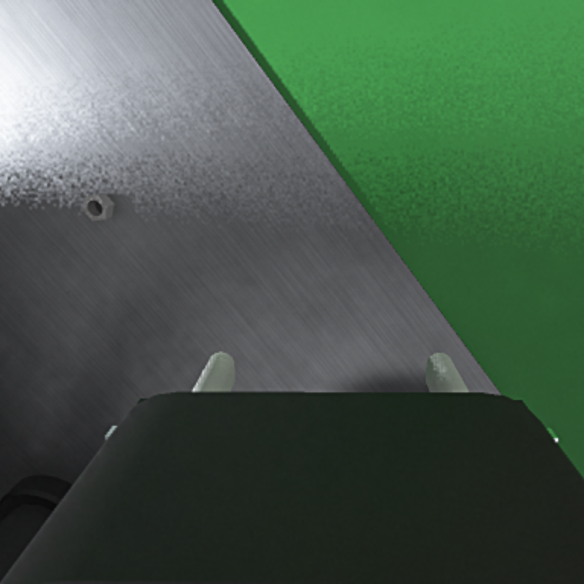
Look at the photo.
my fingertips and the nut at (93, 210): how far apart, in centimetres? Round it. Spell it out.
Twenty-three centimetres
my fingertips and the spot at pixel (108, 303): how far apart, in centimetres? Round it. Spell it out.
Twenty-four centimetres
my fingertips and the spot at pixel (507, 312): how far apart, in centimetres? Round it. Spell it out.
Eighteen centimetres
